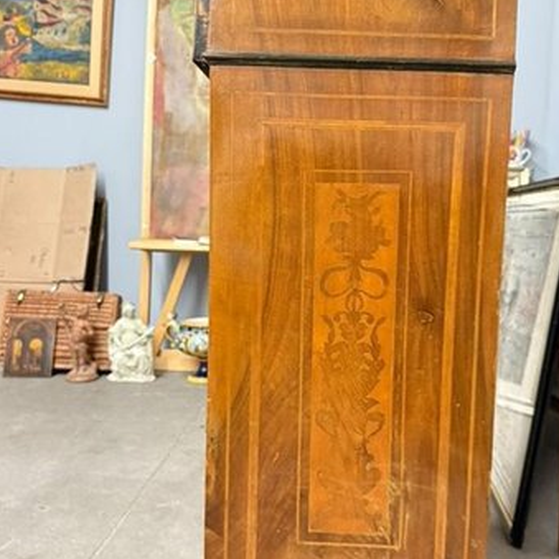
1. What's the length of the vector from the decorative vase seen at 192,342 to the large leaning canvas seen at 182,18? Use feet.
3.6 feet.
2. Report the point-to-point distance between the framed painting seen at 531,330 and the small statue seen at 131,348. Use feet.
4.9 feet.
3. what depth is the decorative vase at
Use feet.
10.7 feet.
4. What's the camera's distance to the spot at 368,55? Use feet.
5.6 feet.
5. In three-dimensional space, how far apart are the spot at 281,81 and the spot at 259,487? Use feet.
2.3 feet.
6. which is nearer, the framed painting seen at 531,330 or the spot at 281,81
The spot at 281,81.
7. What's the distance from my viewpoint to the small statue seen at 131,348? Use feet.
10.7 feet.
